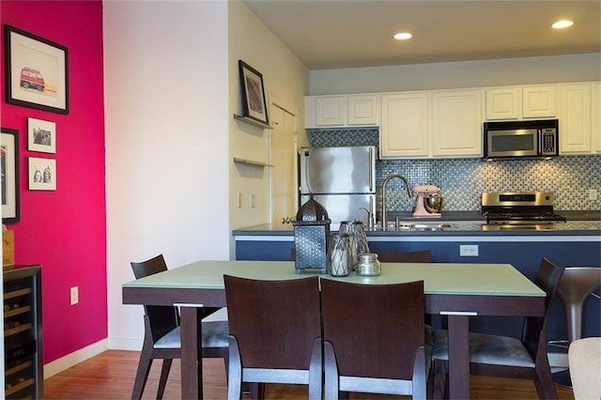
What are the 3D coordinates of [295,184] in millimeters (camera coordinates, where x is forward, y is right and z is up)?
(5352, -52, 157)

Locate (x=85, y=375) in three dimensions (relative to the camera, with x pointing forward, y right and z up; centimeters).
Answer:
(322, -131, -107)

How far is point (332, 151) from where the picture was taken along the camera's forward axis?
207 inches

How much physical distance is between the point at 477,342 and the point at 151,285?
1.39 meters

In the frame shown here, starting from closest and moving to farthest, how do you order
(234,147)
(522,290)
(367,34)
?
(522,290) < (234,147) < (367,34)

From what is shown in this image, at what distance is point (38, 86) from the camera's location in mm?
3107

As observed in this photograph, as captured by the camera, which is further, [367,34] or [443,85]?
[443,85]

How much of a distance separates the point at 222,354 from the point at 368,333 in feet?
2.59

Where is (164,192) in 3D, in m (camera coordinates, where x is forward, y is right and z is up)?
(3.69, -0.95, 0.06)

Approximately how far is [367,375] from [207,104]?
2311mm

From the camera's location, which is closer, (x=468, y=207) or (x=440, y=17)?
(x=440, y=17)

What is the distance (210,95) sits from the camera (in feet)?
11.8

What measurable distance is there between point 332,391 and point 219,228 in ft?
6.14

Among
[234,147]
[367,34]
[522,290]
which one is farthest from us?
[367,34]

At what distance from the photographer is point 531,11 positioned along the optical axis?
4.04 meters

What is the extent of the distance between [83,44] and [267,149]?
5.21 ft

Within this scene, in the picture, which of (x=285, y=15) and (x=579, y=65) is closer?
(x=285, y=15)

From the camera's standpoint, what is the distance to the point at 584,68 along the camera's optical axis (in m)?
5.38

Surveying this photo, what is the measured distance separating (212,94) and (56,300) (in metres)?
1.65

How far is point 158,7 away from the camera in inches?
145

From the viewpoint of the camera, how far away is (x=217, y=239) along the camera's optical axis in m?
3.58

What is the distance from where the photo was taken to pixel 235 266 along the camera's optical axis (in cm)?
259

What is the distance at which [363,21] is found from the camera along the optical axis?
13.9 ft
